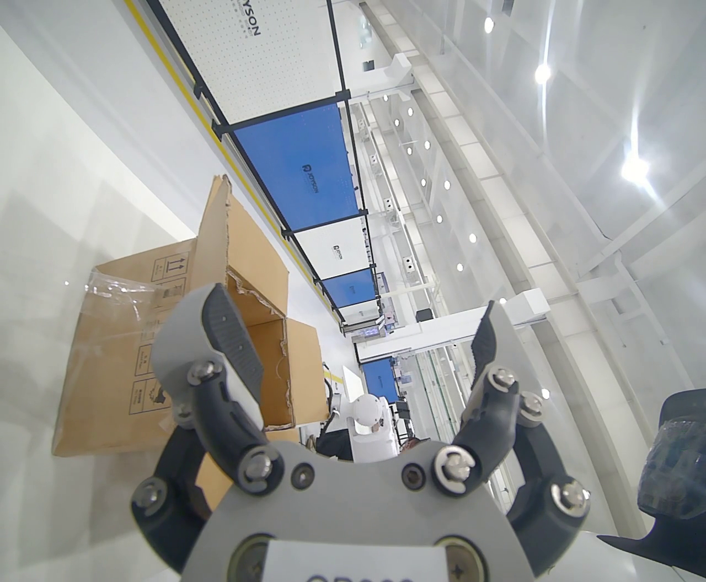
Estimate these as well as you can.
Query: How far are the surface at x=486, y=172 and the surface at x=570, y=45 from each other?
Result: The distance is about 2.36m.
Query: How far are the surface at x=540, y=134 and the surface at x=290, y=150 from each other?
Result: The distance is about 4.40m.
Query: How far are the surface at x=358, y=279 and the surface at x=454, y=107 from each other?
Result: The distance is about 4.85m.
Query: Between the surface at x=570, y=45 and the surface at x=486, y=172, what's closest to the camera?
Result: The surface at x=570, y=45 is closer to the camera.
